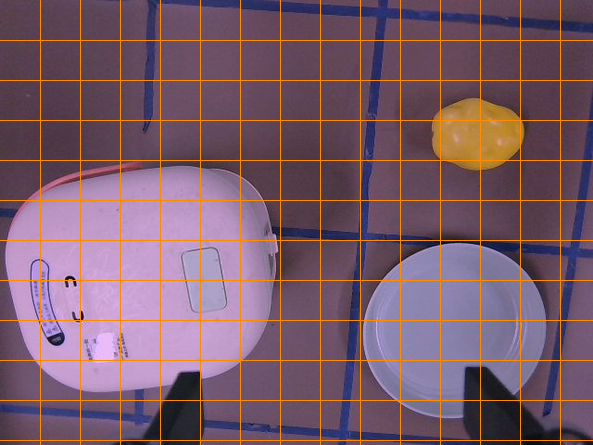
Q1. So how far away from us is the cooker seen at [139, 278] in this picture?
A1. approx. 29.9 centimeters

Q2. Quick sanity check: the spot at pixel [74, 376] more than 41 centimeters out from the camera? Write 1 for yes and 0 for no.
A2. 0

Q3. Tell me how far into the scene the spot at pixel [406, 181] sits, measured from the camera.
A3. approx. 47.0 centimeters

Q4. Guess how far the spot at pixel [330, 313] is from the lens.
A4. approx. 49.2 centimeters

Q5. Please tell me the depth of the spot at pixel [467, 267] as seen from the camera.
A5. approx. 47.0 centimeters

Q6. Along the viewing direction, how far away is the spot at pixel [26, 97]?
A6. approx. 46.8 centimeters

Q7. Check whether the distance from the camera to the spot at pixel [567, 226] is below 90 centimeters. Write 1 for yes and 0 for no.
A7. 1

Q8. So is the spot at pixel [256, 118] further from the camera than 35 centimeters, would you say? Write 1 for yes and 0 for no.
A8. 1

